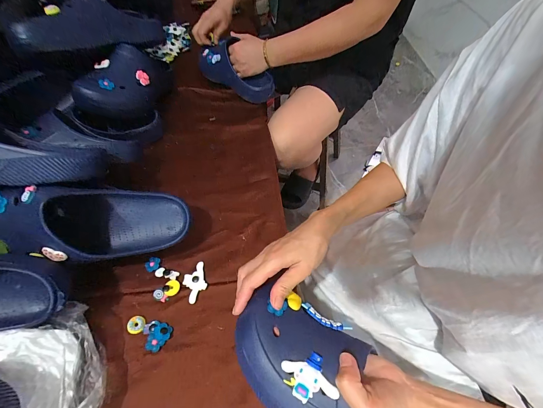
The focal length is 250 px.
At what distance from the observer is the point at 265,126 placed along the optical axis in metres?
0.591

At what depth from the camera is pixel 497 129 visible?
0.230 m

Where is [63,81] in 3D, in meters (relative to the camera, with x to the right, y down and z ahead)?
(-0.429, -0.253, 0.524)

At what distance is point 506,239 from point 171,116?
64.3cm

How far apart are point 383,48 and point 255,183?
52.5cm

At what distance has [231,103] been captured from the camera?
641 millimetres

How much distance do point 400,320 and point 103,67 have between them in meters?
0.711

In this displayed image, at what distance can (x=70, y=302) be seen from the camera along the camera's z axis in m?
0.356

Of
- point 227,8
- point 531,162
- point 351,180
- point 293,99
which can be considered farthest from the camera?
point 351,180

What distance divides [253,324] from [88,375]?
21.8cm

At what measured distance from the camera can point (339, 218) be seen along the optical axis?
0.330 m

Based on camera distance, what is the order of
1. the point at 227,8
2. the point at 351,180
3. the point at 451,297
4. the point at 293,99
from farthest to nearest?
the point at 351,180 → the point at 227,8 → the point at 293,99 → the point at 451,297

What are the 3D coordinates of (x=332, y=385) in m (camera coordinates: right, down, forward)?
(0.060, 0.176, 0.248)

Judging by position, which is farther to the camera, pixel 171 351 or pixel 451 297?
pixel 171 351

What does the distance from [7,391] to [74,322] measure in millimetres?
79

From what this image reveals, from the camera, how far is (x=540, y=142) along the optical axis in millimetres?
189

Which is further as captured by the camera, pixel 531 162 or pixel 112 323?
pixel 112 323

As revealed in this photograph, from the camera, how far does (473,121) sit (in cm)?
25.6

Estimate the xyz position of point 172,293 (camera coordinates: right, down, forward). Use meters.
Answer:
(-0.156, 0.141, 0.401)

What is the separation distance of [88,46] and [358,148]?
1.260 meters

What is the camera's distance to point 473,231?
0.238 m

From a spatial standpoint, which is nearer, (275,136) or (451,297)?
(451,297)

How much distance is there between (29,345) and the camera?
1.005ft
